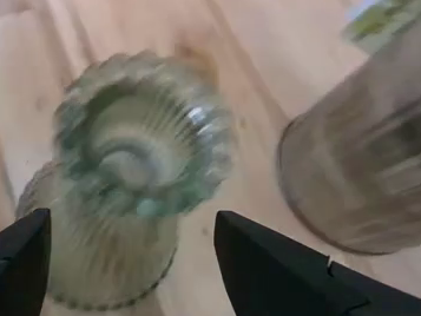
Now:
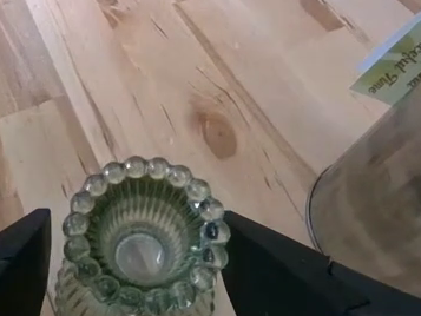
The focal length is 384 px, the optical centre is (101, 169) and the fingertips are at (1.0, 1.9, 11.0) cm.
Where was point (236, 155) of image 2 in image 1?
[215, 92]
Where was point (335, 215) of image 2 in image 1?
[308, 152]
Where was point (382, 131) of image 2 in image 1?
[371, 68]
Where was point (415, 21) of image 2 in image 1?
out of view
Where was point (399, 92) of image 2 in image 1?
[381, 42]
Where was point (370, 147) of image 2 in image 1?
[356, 84]
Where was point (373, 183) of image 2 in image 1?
[354, 117]
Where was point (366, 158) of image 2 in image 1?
[350, 95]
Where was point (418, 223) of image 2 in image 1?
[395, 153]
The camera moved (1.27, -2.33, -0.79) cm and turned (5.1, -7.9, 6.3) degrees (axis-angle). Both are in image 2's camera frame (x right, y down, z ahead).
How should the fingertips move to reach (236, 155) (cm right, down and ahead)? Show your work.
Same point in image 1: (215, 92)
Lens distortion: small
Without the rotation = (215, 92) rotated by (-5.1, 7.9, -6.3) degrees = (265, 109)
Disparity in y = 109 − 155 = -46 px
Pixels from centre = 109 − 169 = -60 px
Depth = (focal length × move down − pixels from centre × move ahead) ÷ disparity = (384 × (-2.33) − (-60) × (-0.79)) ÷ (-46) = (-894.72 − 47.4) ÷ (-46) = -942.12 ÷ (-46) = 20.5 cm
Right of the camera = (x − centre x) × depth ÷ focal length = (236 − 101) × 20.5 ÷ 384 = 7.2 cm
Down from the camera = (y − centre y) × depth ÷ focal length = (155 − 169) × 20.5 ÷ 384 = -0.7 cm
From the fingertips = (right, down, depth) − fingertips = (7.2, -0.7, 20.5) − (1.0, 1.9, 11.0) = (6.2, -2.6, 9.5) cm
Is that point where the fingertips would close? no
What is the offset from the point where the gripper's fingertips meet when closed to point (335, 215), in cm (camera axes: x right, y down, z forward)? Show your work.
Same point in image 1: (308, 152)
Lens distortion: small
Without the rotation = (308, 152) rotated by (-5.1, 7.9, -6.3) degrees = (380, 159)
Disparity in y = 159 − 215 = -56 px
Pixels from centre = 159 − 169 = -10 px
Depth = (focal length × move down − pixels from centre × move ahead) ÷ disparity = (384 × (-2.33) − (-10) × (-0.79)) ÷ (-56) = (-894.72 − 7.9) ÷ (-56) = -902.62 ÷ (-56) = 16.1 cm
Right of the camera = (x − centre x) × depth ÷ focal length = (335 − 101) × 16.1 ÷ 384 = 9.8 cm
Down from the camera = (y − centre y) × depth ÷ focal length = (215 − 169) × 16.1 ÷ 384 = 1.9 cm
From the fingertips = (right, down, depth) − fingertips = (9.8, 1.9, 16.1) − (1.0, 1.9, 11.0) = (8.8, 0.0, 5.1) cm
Is that point where the fingertips would close? no
